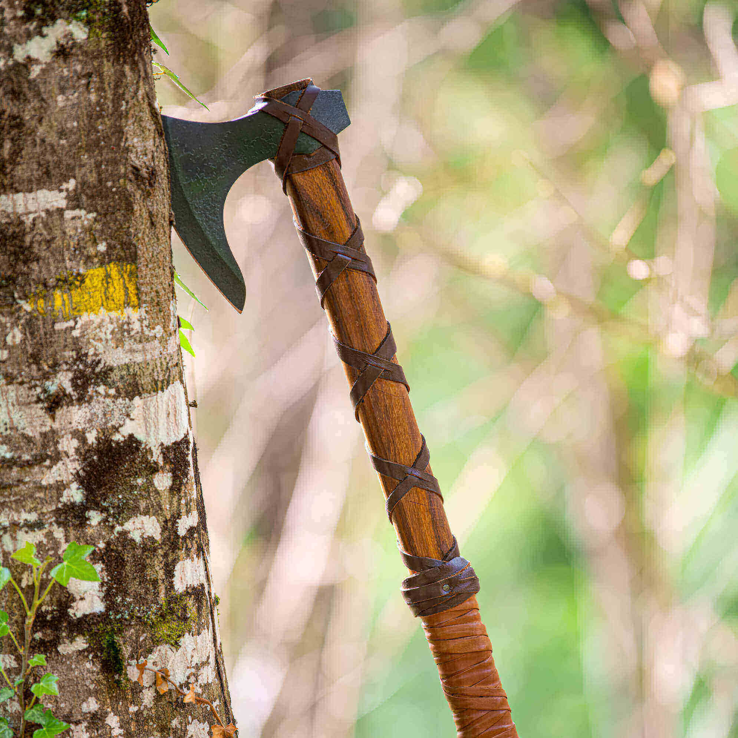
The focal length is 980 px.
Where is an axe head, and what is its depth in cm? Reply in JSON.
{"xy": [221, 169], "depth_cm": 72.2}
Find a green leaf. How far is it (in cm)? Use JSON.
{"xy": [176, 81], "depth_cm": 75.9}
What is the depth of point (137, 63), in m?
0.656
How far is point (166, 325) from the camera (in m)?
0.669
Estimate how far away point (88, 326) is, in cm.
64.1
